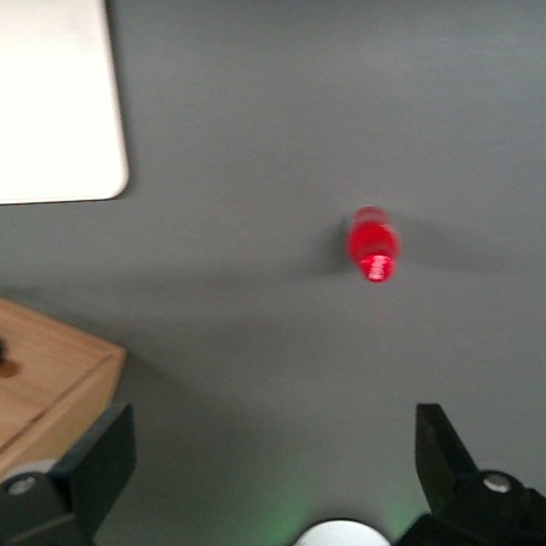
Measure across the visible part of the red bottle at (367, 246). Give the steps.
Actual size ≈ 5.1 cm
Opposite edges: (350, 255), (395, 234)
Size in the image = √((395 − 350)² + (255 − 234)²) = 50 px
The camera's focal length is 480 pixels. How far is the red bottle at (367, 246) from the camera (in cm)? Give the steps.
Distance from the camera = focal length × actual size ÷ size in the image = 480 × 5.1 ÷ 50 = 49.0 cm
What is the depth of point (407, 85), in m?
0.561
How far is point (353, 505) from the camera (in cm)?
71.4
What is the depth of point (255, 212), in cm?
61.3
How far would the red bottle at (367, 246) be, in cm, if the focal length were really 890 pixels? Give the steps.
Distance from the camera = focal length × actual size ÷ size in the image = 890 × 5.1 ÷ 50 = 90.8 cm
